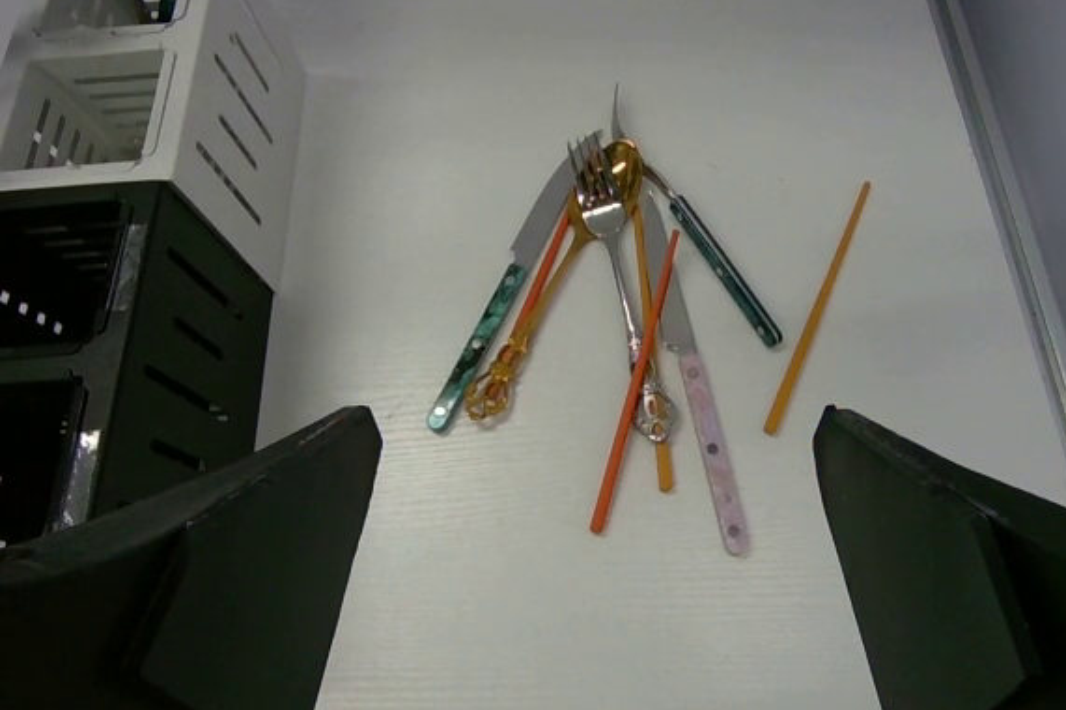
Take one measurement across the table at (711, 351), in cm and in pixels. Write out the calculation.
Actual span ≈ 46.1 cm
Opposite edges: (266, 373), (1029, 337)
Apparent span = sqrt((1029 - 266)^2 + (373 - 337)^2) = 764 px
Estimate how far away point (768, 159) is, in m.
0.495
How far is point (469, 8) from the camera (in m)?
0.565
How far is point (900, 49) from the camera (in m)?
0.529
